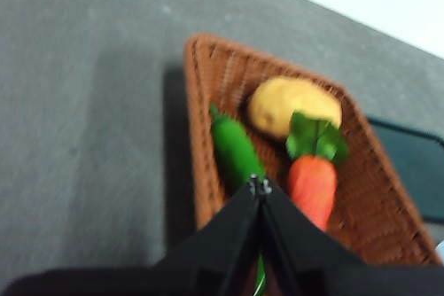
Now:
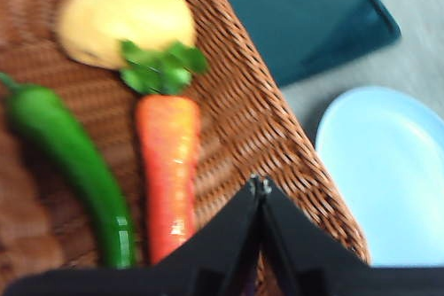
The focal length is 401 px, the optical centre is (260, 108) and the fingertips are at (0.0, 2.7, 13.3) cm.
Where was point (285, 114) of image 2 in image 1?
[410, 209]
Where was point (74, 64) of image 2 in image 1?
[251, 131]
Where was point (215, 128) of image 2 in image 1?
[342, 215]
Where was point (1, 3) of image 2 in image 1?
[219, 73]
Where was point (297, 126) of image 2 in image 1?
[419, 223]
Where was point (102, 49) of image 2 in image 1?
[280, 113]
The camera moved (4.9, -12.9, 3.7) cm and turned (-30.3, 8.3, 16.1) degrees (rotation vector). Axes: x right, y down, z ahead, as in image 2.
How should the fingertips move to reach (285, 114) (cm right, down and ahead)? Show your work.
In image 1: (410, 209)
Lens distortion: small
Corrected for the turn = (410, 209) rotated by (30.3, -8.3, -16.1) degrees = (342, -43)
Disparity in y = -43 - 114 = -157 px
Pixels from centre = -43 - 108 = -151 px
Depth = (focal length * move down - pixels from centre * move ahead) / disparity = (401 * (-12.9) - (-151) * 3.7) / (-157) = (-5172.9 - (-558.7)) / (-157) = -4614.2 / (-157) = 29.4 cm
Right of the camera = (x - centre x) * depth / focal length = (285 - 260) * 29.4 / 401 = 1.8 cm
Down from the camera = (y - centre y) * depth / focal length = (114 - 108) * 29.4 / 401 = 0.4 cm
Offset = (right, down, depth) - fingertips = (1.8, 0.4, 29.4) - (0.0, 2.7, 13.3) = (1.8, -2.3, 16.1) cm
Would the fingertips close on that exact spot? no
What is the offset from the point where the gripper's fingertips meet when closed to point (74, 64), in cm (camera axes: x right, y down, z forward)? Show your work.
In image 1: (251, 131)
Lens distortion: small
Corrected for the turn = (251, 131) rotated by (30.3, -8.3, -16.1) degrees = (162, -84)
Disparity in y = -84 - 64 = -148 px
Pixels from centre = -84 - 108 = -192 px
Depth = (focal length * move down - pixels from centre * move ahead) / disparity = (401 * (-12.9) - (-192) * 3.7) / (-148) = (-5172.9 - (-710.4)) / (-148) = -4462.5 / (-148) = 30.2 cm
Right of the camera ≈ -13.8 cm
Down from the camera ≈ -3.3 cm
Offset = (right, down, depth) - fingertips = (-13.8, -3.3, 30.2) - (0.0, 2.7, 13.3) = (-13.8, -6.0, 16.9) cm
Would the fingertips close on that exact spot? no
